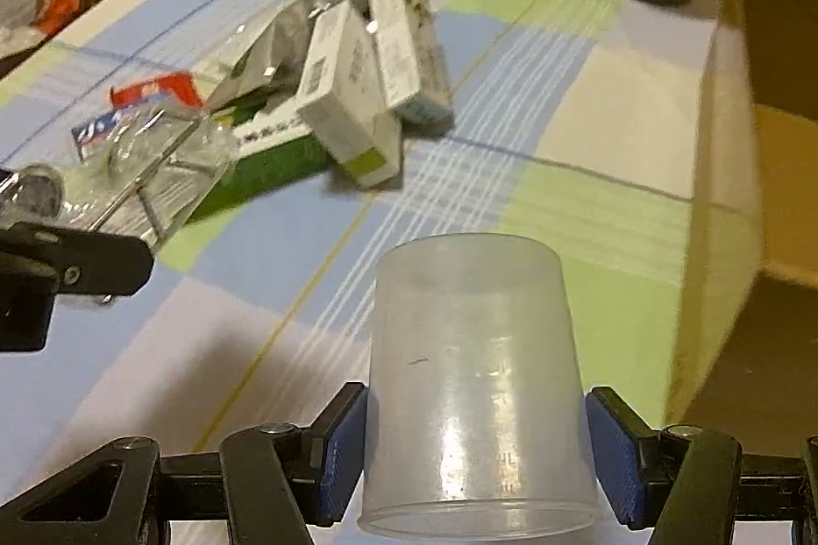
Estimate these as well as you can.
- the frosted cup seen at column 479, row 435 physical width: 44 mm.
- the frosted cup seen at column 479, row 435 or the box seen at column 342, row 90 in front: The frosted cup.
- measured distance the frosted cup seen at column 479, row 435 to the box seen at column 342, row 90: 279 mm.
